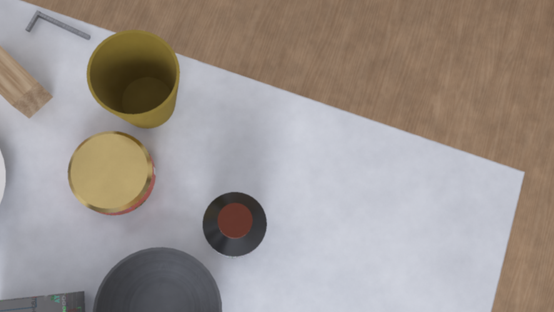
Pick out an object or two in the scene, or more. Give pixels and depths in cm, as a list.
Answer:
- bottle (234, 224): 50.1 cm
- can (111, 173): 59.1 cm
- hex key (56, 23): 64.8 cm
- cup (135, 77): 63.9 cm

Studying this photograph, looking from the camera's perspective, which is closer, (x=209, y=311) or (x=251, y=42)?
(x=209, y=311)

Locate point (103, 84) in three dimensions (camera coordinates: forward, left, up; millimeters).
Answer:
(582, 173, 71)

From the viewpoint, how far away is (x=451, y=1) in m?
1.603

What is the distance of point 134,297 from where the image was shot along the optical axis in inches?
23.57

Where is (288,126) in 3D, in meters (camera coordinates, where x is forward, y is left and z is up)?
(0.651, -0.013, 0.033)

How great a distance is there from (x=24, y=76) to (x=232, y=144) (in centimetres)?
22.4

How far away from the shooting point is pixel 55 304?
1.732ft

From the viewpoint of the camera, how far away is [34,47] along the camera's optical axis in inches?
25.44

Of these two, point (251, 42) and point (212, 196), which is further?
point (251, 42)

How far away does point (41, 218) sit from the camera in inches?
24.06

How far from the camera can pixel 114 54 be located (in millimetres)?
578

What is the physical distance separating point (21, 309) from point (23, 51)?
11.20 inches

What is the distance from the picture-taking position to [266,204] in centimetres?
63.2

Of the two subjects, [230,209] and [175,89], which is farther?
[175,89]

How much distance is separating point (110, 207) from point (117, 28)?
3.398 feet

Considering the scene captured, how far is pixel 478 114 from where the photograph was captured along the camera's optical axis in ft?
5.069

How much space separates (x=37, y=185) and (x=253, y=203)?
246 mm
